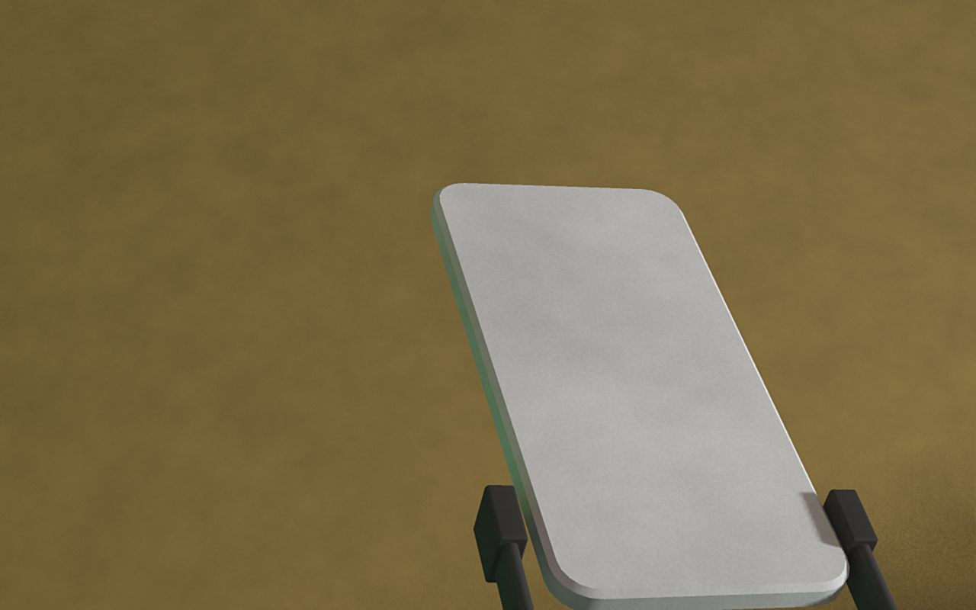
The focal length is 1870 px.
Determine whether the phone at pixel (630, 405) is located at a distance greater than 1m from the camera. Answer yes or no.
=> No
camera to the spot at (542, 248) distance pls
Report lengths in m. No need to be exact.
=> 0.50
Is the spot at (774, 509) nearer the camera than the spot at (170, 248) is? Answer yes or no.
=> Yes
